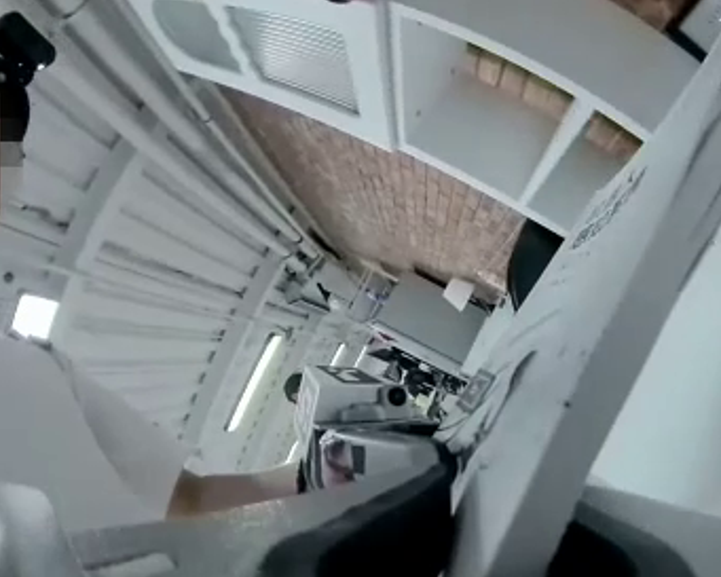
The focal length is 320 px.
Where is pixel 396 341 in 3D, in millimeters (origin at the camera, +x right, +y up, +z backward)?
(276, -423, -2560)

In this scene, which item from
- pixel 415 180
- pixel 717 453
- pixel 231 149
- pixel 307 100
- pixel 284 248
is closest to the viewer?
pixel 717 453

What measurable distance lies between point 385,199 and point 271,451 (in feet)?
13.511

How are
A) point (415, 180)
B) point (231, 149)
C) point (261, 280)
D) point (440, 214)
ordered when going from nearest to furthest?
1. point (415, 180)
2. point (440, 214)
3. point (231, 149)
4. point (261, 280)

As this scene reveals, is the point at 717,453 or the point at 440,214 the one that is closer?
the point at 717,453

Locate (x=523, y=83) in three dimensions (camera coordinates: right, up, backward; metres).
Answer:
(0.319, 0.463, -0.575)

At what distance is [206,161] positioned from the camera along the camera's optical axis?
180.6 centimetres

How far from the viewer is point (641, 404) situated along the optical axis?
0.266m

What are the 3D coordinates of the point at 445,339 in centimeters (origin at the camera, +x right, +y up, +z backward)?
(63.2, -38.9, -237.1)

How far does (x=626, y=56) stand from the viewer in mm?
242

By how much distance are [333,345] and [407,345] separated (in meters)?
2.130

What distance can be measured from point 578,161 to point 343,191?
1550 mm

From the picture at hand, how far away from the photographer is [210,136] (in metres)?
1.711

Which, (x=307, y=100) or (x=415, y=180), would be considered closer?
(x=307, y=100)

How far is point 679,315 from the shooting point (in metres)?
0.263

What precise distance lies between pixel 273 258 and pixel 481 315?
83.02 inches

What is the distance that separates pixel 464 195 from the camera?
1174 mm

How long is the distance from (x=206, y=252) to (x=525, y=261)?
2.634 meters

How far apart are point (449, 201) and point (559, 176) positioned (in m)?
0.827

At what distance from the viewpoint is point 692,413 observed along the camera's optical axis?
0.182 meters

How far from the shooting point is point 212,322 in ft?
10.166

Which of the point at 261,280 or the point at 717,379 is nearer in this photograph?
the point at 717,379

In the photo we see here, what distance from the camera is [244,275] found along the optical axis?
324.5 cm
